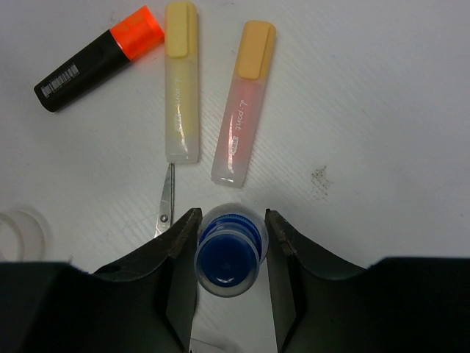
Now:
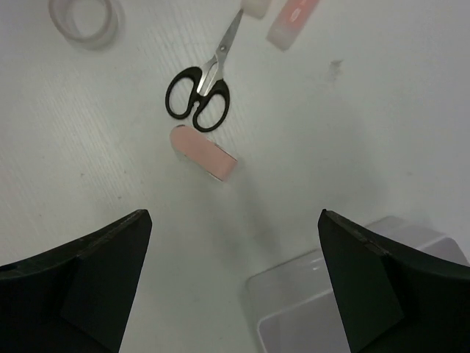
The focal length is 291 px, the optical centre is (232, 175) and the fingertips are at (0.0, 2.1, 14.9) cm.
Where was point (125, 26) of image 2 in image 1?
[52, 237]
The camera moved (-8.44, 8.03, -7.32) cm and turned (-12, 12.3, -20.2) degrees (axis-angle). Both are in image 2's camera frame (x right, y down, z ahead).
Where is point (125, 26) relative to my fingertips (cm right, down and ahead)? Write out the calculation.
Same point in image 1: (52, 237)
Lens distortion: small
With the camera's turn undone = (52, 237) rotated by (12, -12.3, 20.2) degrees = (-50, 92)
Parallax in x = -50 - 125 = -175 px
Pixels from centre = -50 - 232 = -282 px
Depth = (focal length · move right - pixels from centre · move ahead) / parallax = (291 · (-8.44) - (-282) · (-7.32)) / (-175) = (-2456.04 - 2064.24) / (-175) = -4520.28 / (-175) = 25.8 cm
Right of the camera ≈ -9.6 cm
Down from the camera ≈ -13.4 cm
From the fingertips = (right, down, depth) - fingertips = (-9.6, -13.4, 25.8) - (0.0, 2.1, 14.9) = (-9.6, -15.5, 10.9) cm
Between the fingers? no
